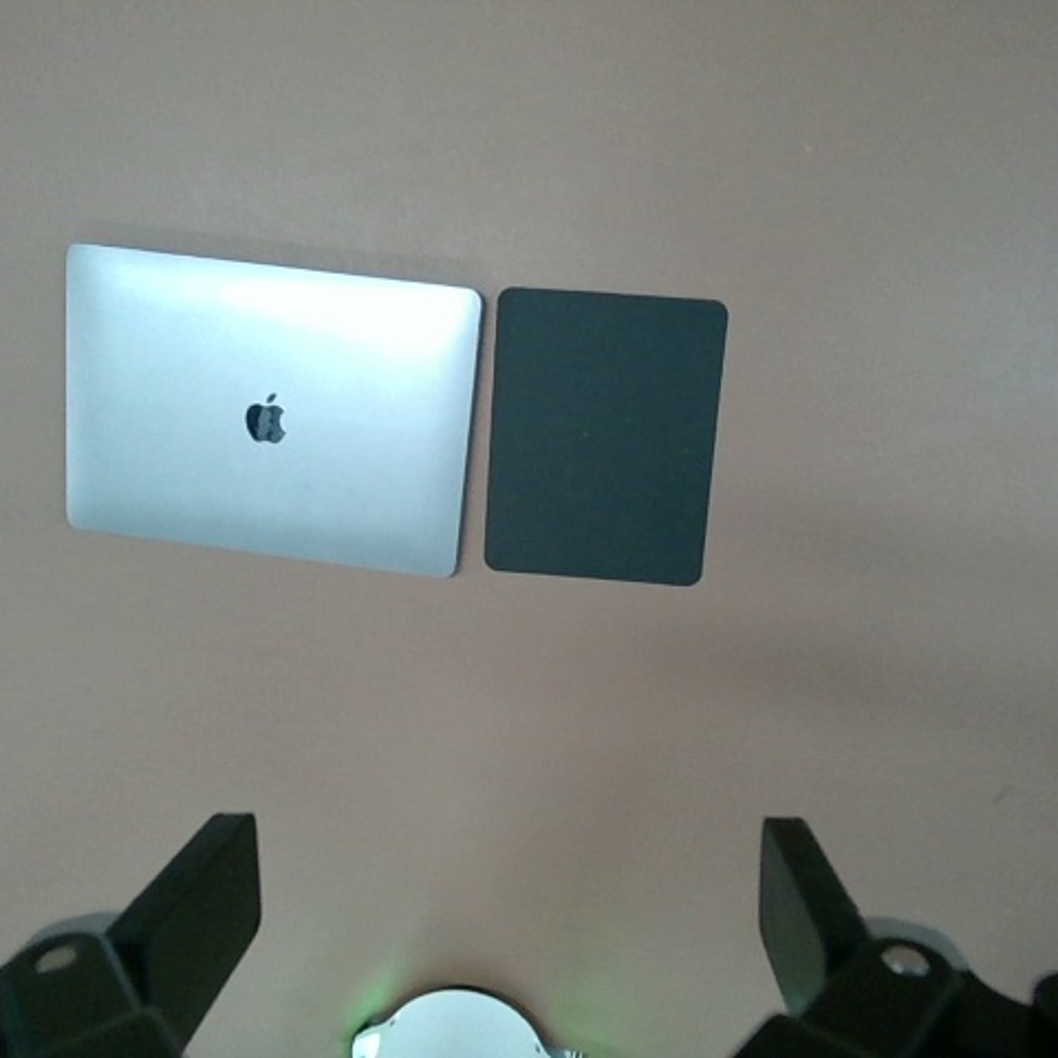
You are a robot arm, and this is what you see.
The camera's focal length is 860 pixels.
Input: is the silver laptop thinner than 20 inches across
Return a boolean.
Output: true
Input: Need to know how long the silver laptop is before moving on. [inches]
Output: about 12.0 inches
